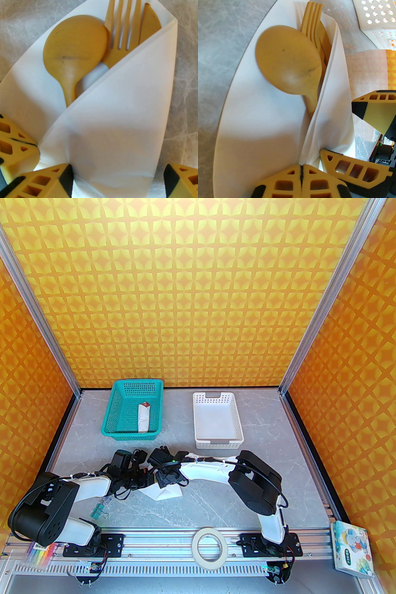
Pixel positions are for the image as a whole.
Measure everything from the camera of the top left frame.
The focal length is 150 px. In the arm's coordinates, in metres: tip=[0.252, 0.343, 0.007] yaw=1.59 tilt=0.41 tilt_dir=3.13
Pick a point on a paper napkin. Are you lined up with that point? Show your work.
Paper napkin: pixel (114, 118)
Spot straight below the gripper: (119, 167)
Gap right in the image ≈ -0.002 m
Gap up in the image ≈ 0.037 m
Image right, in the arm's axes = (cos(yaw), sin(yaw)) = (cos(1.59), sin(1.59)) = (-0.019, 1.000)
Image up, in the arm's axes = (-sin(yaw), cos(yaw)) = (-1.000, -0.019)
Move = gap right * image right + gap up * image up = -0.002 * (-0.019, 1.000) + 0.037 * (-1.000, -0.019) = (-0.037, -0.003) m
New position = tip + move = (0.252, 0.343) + (-0.037, -0.003) = (0.215, 0.340) m
Length of the move = sqrt((-0.037)^2 + (-0.003)^2) = 0.037 m
Lined up (within 0.02 m)? 0.037 >= 0.02, so no
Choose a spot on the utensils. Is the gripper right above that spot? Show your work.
Utensils: pixel (116, 55)
Spot straight below the gripper: (119, 167)
Gap right in the image ≈ -0.001 m
Gap up in the image ≈ 0.072 m
Image right, in the arm's axes = (cos(yaw), sin(yaw)) = (cos(1.59), sin(1.59)) = (-0.019, 1.000)
Image up, in the arm's axes = (-sin(yaw), cos(yaw)) = (-1.000, -0.019)
Move = gap right * image right + gap up * image up = -0.001 * (-0.019, 1.000) + 0.072 * (-1.000, -0.019) = (-0.072, -0.002) m
New position = tip + move = (0.252, 0.343) + (-0.072, -0.002) = (0.180, 0.341) m
Length of the move = sqrt((-0.072)^2 + (-0.002)^2) = 0.072 m
Lined up (within 0.02 m)? 0.072 >= 0.02, so no
